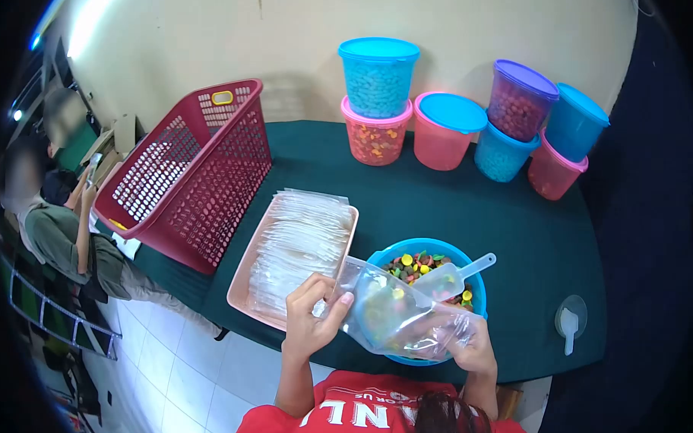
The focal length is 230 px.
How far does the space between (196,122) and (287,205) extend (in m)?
0.544

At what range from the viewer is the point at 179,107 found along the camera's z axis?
0.624 meters

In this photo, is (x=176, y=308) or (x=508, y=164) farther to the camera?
(x=176, y=308)

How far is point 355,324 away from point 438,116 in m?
0.551

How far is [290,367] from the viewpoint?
0.809ft

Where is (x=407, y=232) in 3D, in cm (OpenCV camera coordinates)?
(20.1, 5.4, 75.8)

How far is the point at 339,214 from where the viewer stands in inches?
20.82

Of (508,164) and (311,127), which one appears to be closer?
(508,164)

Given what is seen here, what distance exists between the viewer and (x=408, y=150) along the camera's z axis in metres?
0.733

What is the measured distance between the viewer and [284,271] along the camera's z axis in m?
0.514

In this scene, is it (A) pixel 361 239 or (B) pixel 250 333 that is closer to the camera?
(B) pixel 250 333

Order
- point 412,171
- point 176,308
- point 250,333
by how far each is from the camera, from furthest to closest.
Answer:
point 176,308, point 412,171, point 250,333

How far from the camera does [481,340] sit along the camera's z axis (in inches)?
8.21

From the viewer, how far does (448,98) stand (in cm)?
58.7

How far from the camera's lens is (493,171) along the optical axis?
625 millimetres

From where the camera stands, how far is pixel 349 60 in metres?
0.477

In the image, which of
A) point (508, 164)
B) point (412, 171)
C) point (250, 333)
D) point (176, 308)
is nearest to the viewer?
point (250, 333)

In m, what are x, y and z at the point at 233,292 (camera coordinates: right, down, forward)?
(-0.253, 0.173, 0.461)

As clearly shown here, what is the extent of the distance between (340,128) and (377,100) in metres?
0.427

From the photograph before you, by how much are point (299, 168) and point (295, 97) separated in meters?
0.321

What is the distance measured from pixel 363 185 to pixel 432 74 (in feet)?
1.403

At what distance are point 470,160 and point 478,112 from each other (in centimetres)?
19.9

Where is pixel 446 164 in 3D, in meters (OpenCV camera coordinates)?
(0.320, -0.166, 0.689)
